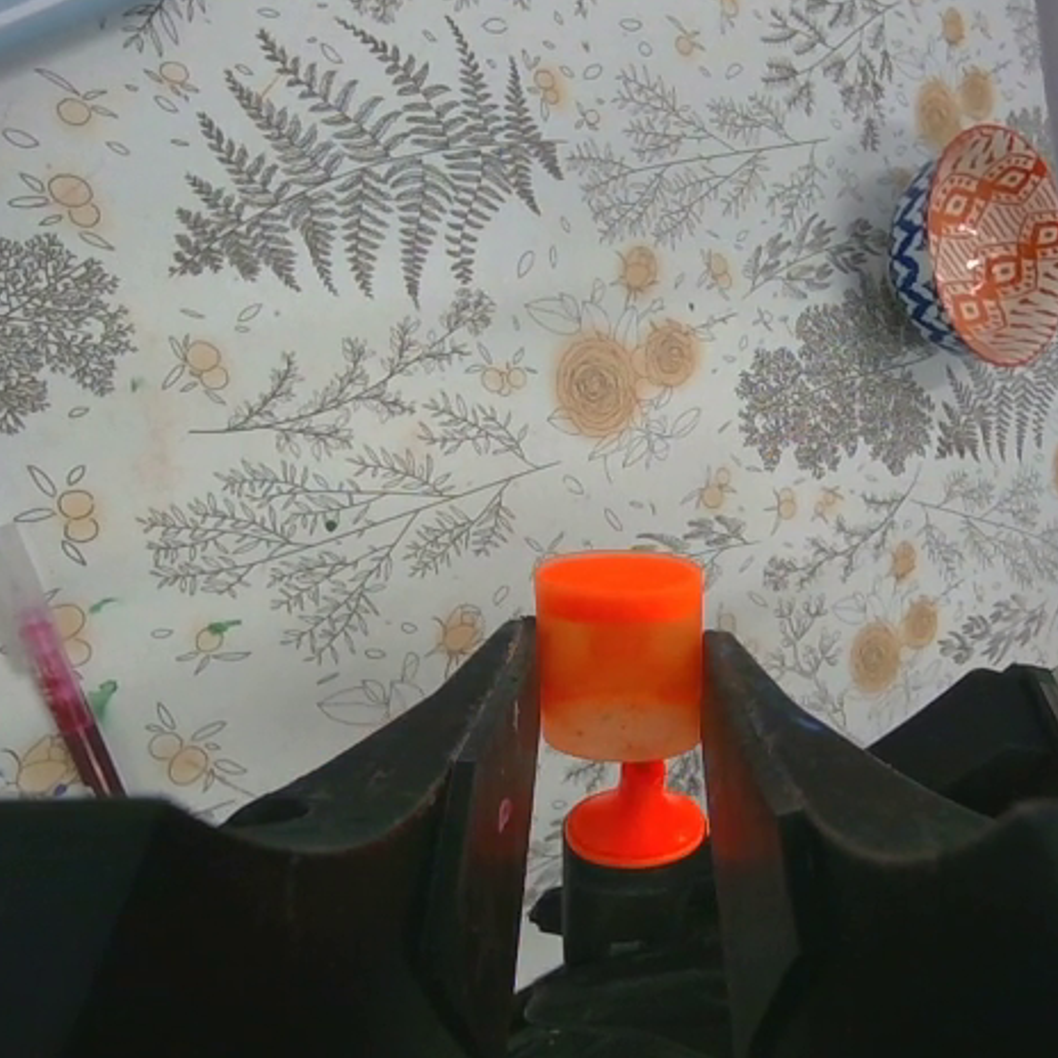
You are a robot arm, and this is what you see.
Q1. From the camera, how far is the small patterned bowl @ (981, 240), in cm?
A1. roughly 49.1 cm

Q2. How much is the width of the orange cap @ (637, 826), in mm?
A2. roughly 19 mm

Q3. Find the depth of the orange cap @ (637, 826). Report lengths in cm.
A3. roughly 16.4 cm

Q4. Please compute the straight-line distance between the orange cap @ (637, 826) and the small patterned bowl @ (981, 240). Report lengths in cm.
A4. roughly 43.8 cm

